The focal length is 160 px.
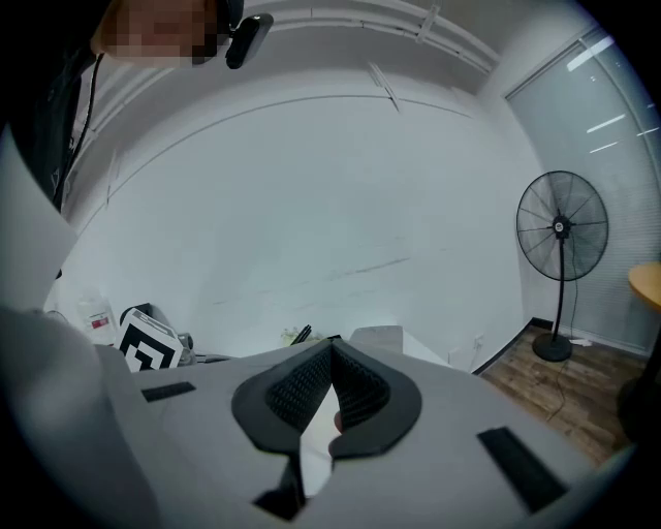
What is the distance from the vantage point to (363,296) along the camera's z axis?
2.362 ft

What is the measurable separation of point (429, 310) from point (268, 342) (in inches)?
33.66

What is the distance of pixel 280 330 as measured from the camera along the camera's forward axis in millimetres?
687

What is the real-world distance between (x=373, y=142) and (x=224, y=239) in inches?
36.63

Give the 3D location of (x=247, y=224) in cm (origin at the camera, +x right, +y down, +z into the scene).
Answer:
(-39.7, -18.4, 67.1)

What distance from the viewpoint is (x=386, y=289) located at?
2.394ft

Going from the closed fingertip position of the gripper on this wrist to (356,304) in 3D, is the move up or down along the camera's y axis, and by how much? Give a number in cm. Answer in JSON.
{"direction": "down", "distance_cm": 13.9}

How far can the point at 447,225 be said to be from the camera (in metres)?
0.758

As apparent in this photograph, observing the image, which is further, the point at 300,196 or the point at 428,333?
the point at 428,333

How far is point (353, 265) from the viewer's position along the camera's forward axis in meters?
0.715

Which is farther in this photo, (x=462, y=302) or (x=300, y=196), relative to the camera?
(x=462, y=302)

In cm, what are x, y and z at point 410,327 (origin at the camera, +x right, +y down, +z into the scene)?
(41.9, 33.6, 74.4)

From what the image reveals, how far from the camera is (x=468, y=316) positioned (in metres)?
0.783

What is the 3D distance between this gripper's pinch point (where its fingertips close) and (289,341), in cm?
59.4

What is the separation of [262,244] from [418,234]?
77.4cm

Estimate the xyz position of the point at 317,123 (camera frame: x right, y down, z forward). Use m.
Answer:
(-0.078, -0.780, 0.691)

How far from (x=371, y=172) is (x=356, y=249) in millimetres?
412

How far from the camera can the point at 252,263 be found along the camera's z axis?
2.215 feet

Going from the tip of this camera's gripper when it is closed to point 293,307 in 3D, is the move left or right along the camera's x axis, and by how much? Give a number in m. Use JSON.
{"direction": "left", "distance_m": 0.167}

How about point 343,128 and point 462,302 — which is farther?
point 462,302

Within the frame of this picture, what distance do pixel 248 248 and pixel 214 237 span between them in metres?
0.200

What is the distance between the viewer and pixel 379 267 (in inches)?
28.57

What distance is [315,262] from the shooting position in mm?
700

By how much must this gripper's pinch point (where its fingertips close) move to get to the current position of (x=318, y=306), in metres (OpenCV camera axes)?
(-0.053, 0.144, 0.596)

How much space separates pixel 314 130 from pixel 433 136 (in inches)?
30.50
